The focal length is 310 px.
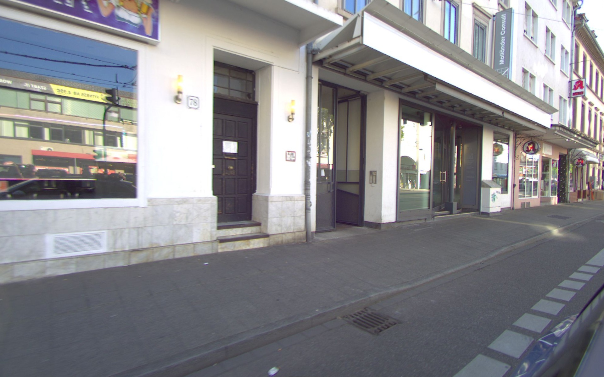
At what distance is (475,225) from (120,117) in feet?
30.9

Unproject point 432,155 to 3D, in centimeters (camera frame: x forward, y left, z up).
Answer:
(1160, -500, 104)

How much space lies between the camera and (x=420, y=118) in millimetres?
11652

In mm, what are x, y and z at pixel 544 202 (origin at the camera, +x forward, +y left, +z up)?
(17250, -13631, -941)

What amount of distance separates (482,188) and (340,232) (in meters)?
7.82

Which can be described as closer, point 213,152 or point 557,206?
point 213,152

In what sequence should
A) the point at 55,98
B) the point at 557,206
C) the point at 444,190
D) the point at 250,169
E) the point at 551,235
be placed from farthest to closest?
the point at 557,206
the point at 444,190
the point at 551,235
the point at 55,98
the point at 250,169

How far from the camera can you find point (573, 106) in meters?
20.7

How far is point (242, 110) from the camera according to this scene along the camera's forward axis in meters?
6.19

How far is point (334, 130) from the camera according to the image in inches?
308

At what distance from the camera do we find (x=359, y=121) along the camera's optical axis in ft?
29.3

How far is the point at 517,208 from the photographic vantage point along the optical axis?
14024 millimetres

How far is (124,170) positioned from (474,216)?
1105 centimetres

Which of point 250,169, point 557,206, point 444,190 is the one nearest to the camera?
point 250,169

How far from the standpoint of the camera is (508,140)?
562 inches

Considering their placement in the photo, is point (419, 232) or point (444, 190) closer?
point (419, 232)

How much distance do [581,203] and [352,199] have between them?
18.8 m

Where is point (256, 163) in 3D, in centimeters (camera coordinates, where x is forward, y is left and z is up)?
(637, 85, 41)

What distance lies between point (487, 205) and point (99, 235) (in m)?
12.8

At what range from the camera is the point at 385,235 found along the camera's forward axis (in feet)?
24.6

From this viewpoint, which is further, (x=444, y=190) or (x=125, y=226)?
(x=444, y=190)

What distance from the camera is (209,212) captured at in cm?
523

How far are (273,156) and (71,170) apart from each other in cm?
320
